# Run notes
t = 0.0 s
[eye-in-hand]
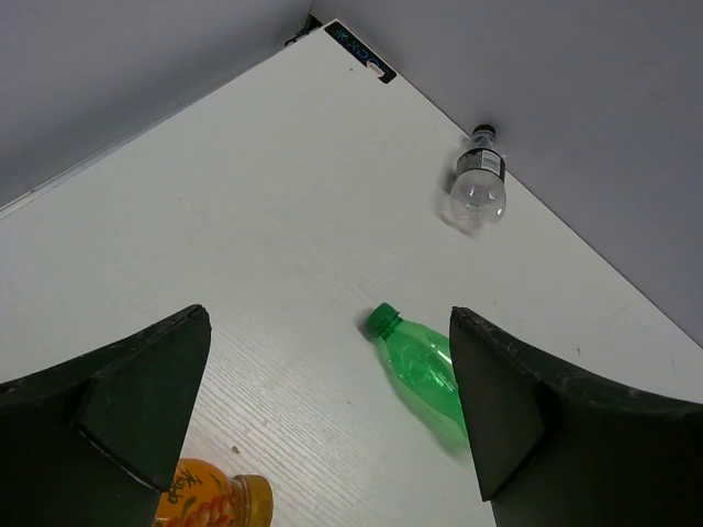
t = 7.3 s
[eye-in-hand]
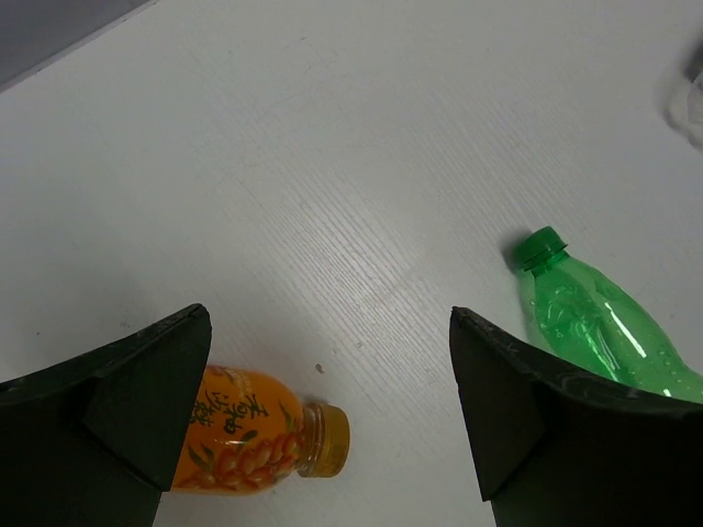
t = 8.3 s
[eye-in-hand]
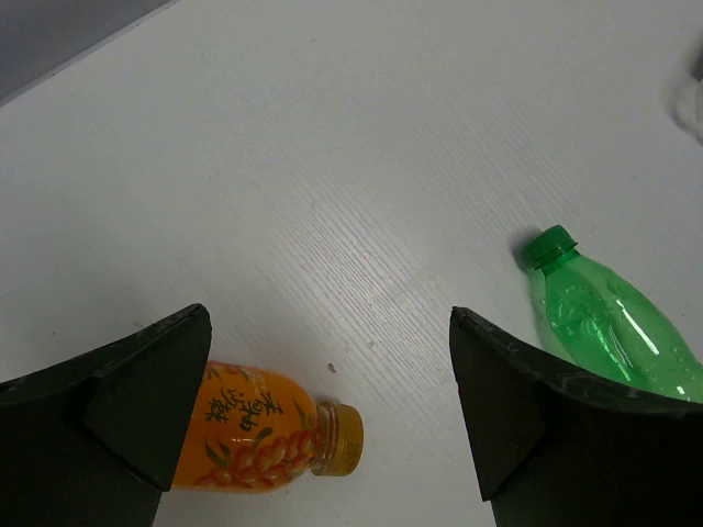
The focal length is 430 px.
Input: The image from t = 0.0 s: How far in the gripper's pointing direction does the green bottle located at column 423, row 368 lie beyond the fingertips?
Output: 92 mm.
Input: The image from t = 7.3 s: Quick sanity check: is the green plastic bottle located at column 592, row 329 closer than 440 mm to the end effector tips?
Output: Yes.
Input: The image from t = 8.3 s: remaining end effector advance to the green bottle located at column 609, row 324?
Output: 62 mm.
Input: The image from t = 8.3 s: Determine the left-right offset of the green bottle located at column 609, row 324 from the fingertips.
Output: Right: 172 mm.
